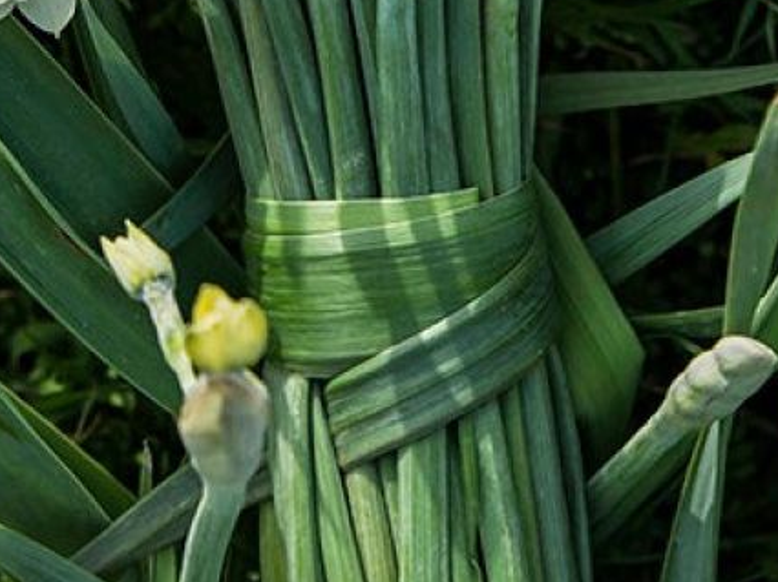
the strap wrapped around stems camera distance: 68.4 cm.
